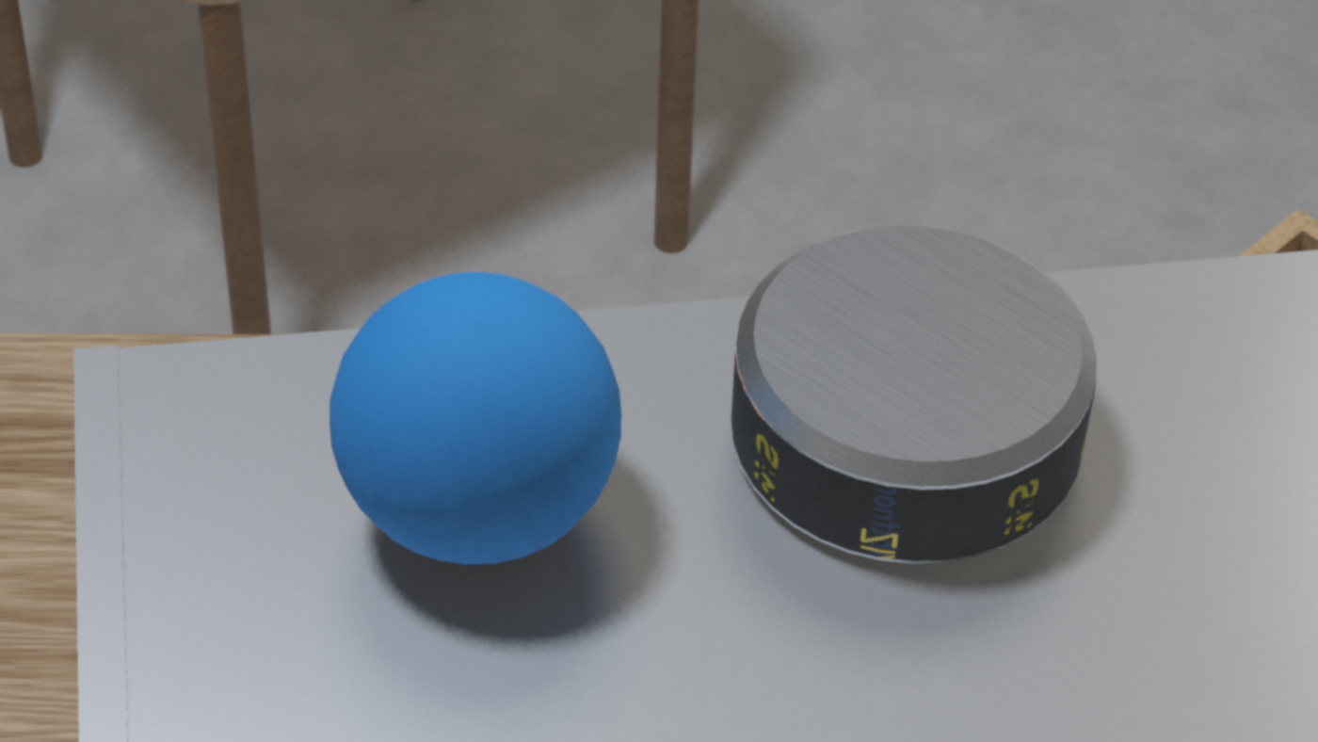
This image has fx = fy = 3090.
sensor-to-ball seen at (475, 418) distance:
67.1 cm.
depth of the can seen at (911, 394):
71.1 cm.
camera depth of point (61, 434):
149.6 cm.
